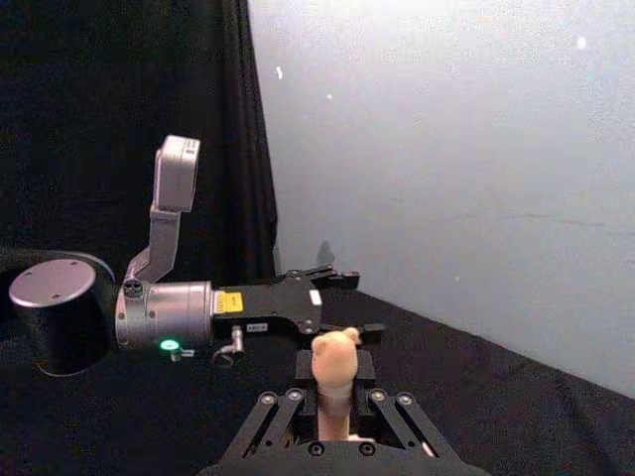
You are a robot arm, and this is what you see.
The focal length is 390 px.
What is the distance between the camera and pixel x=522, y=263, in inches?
Its depth is about 18.9 inches.
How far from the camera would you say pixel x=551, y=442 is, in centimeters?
34.6 centimeters, roughly.
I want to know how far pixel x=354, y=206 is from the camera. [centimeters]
Pixel x=354, y=206 sits about 73.1 centimeters away.
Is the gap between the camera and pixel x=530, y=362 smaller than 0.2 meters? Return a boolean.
false
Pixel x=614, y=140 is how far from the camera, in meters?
0.381 meters from the camera.
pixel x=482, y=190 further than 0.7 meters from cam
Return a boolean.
false
